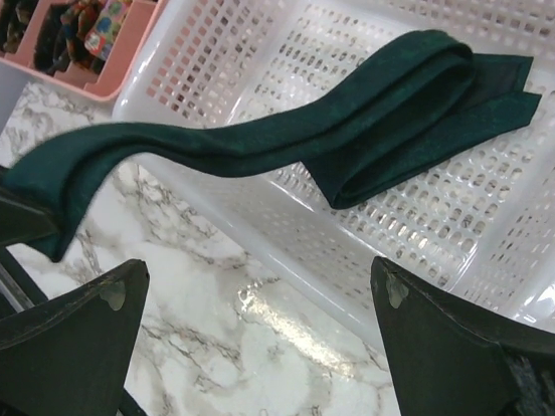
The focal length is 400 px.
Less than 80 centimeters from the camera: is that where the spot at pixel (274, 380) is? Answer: yes
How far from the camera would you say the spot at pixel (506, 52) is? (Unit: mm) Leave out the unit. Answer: 315
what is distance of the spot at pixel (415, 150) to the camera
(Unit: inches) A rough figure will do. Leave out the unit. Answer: 12
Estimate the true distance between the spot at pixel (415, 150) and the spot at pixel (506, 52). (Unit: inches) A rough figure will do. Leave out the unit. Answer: 4
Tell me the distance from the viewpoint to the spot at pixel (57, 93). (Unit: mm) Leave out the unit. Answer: 568
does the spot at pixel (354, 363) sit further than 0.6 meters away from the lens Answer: no
